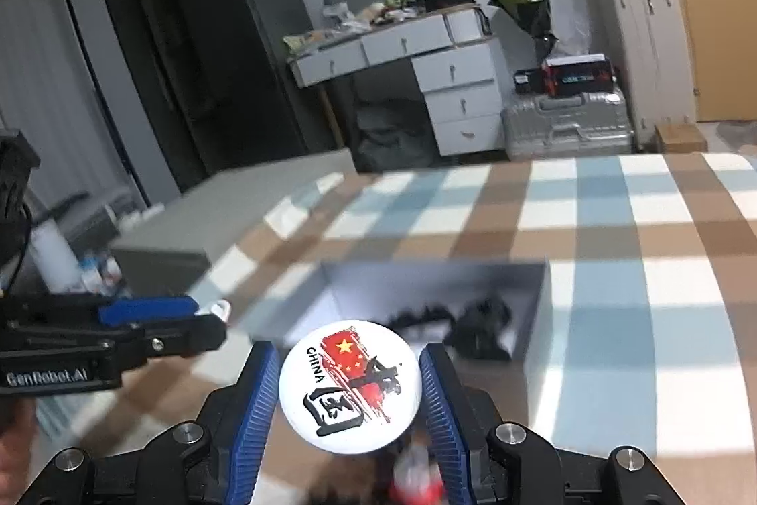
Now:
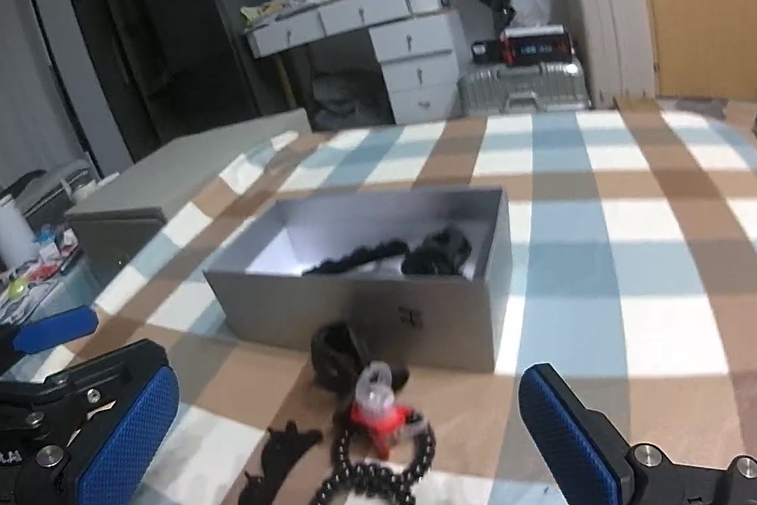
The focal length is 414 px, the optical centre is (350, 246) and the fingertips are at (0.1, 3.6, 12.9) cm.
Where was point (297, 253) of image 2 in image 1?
[341, 312]
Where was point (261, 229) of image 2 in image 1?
[305, 289]
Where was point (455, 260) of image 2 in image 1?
[496, 330]
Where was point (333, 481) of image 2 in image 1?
out of view
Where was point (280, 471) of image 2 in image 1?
out of view
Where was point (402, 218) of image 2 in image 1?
[445, 285]
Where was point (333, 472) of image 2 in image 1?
out of view
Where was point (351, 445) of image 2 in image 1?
out of view
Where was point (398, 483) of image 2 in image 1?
out of view
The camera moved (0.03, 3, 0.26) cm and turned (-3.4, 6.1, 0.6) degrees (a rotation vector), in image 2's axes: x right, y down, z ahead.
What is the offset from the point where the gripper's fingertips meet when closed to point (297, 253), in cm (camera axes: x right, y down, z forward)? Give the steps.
Same point in image 1: (341, 312)
Lens distortion: small
Corrected for the turn = (341, 312) rotated by (3.4, -6.1, -0.6) degrees = (297, 288)
Parallax in y = 288 - 253 = 35 px
Pixels from centre = 288 - 246 = 42 px
Depth = (focal length * move down - pixels from centre * move ahead) / parallax = (414 * 3 - 42 * 0.26) / 35 = (1242 - 10.92) / 35 = 1231.08 / 35 = 35.2 cm
Right of the camera = (x - centre x) * depth / focal length = (297 - 350) * 35.2 / 414 = -4.5 cm
Down from the camera = (y - centre y) * depth / focal length = (253 - 246) * 35.2 / 414 = 0.6 cm
Offset = (right, down, depth) - fingertips = (-4.5, 0.6, 35.2) - (0.1, 3.6, 12.9) = (-4.6, -3.0, 22.3) cm
Is that point where the fingertips would close? no
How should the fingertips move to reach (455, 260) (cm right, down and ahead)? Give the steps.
Same point in image 1: (496, 330)
Lens distortion: too large to triangulate
Estimated depth ≈ 25.4 cm
Right of the camera ≈ 6.6 cm
Down from the camera ≈ 0.9 cm
Offset = (right, down, depth) - fingertips = (6.6, 0.9, 25.4) - (0.1, 3.6, 12.9) = (6.5, -2.7, 12.5) cm
Is that point where the fingertips would close? no
